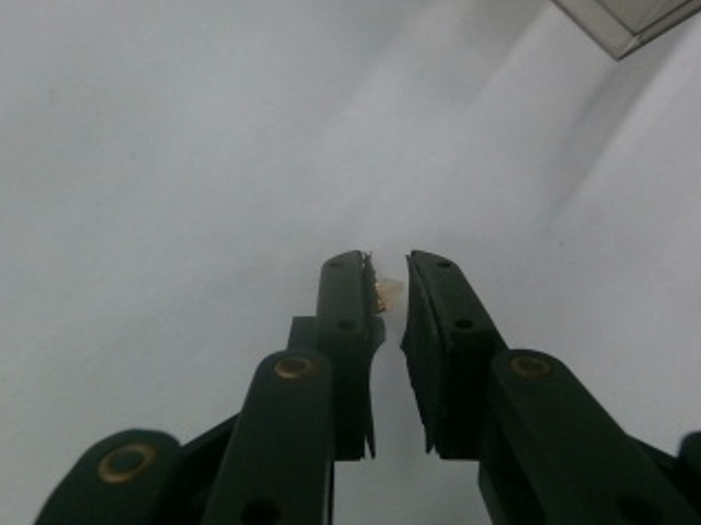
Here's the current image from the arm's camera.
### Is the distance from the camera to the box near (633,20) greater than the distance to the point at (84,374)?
No.

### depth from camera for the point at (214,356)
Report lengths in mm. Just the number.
127

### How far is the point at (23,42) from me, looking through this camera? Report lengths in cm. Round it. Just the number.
13

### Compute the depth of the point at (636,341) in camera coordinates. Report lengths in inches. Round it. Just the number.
6

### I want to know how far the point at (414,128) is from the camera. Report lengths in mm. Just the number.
136

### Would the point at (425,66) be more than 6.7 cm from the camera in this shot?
Yes.

